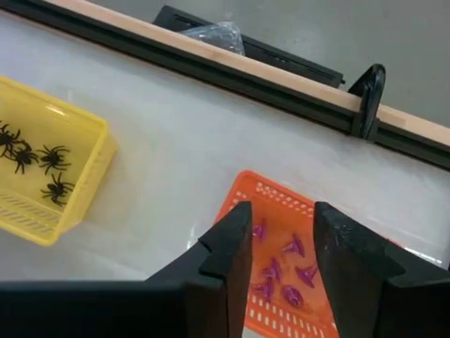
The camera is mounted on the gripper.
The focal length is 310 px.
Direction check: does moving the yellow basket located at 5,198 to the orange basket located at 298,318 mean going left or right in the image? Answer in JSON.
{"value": "right"}
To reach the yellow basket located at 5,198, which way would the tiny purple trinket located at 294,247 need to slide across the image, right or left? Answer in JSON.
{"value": "left"}
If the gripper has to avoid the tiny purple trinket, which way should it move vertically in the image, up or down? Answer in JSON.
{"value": "up"}
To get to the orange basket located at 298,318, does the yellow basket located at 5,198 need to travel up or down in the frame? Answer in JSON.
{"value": "down"}
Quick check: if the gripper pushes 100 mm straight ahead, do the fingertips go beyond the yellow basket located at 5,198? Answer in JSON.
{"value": false}
